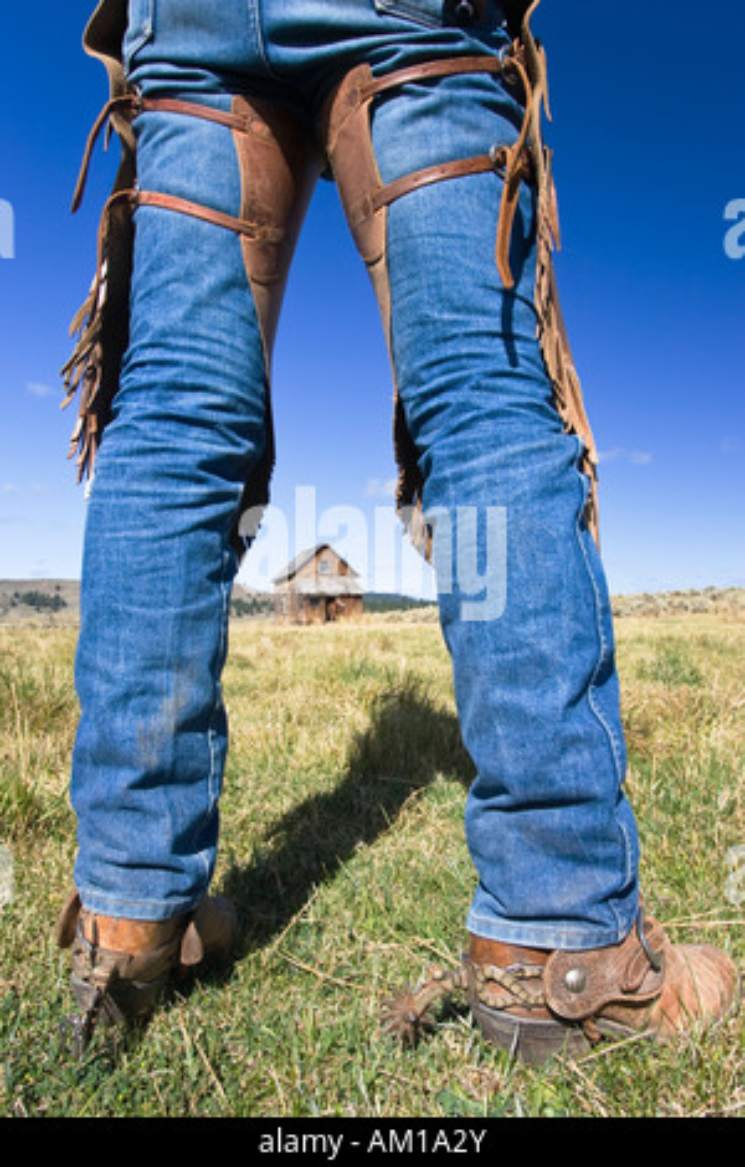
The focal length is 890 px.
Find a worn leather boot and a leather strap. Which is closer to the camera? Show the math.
Worn leather boot: pixel (137, 959), depth ~ 74.9 cm
Leather strap: pixel (147, 108), depth ~ 87.5 cm
Compare the depths: 74.9 < 87.5
Answer: worn leather boot
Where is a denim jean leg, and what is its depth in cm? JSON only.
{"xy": [507, 540], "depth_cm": 74.8}
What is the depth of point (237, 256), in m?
0.851
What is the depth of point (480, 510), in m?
0.763
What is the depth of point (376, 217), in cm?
82.3
